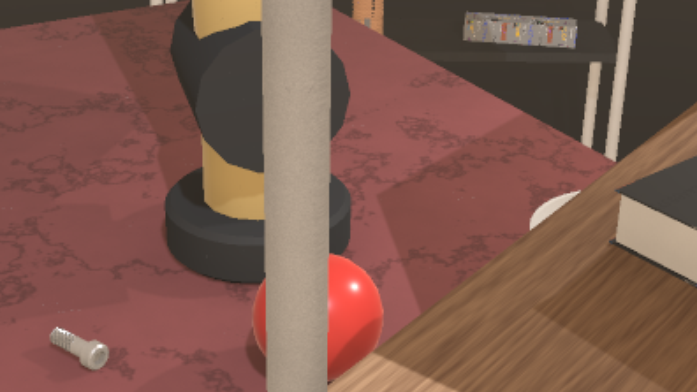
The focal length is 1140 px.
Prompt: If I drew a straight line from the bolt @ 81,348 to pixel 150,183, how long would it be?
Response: About 229 millimetres apart.

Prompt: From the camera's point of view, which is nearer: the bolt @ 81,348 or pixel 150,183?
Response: The bolt @ 81,348, by the look of it.

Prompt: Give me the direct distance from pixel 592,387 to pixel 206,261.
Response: That's roughly 415 millimetres.

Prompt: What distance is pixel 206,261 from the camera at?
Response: Roughly 735 millimetres from the viewpoint.

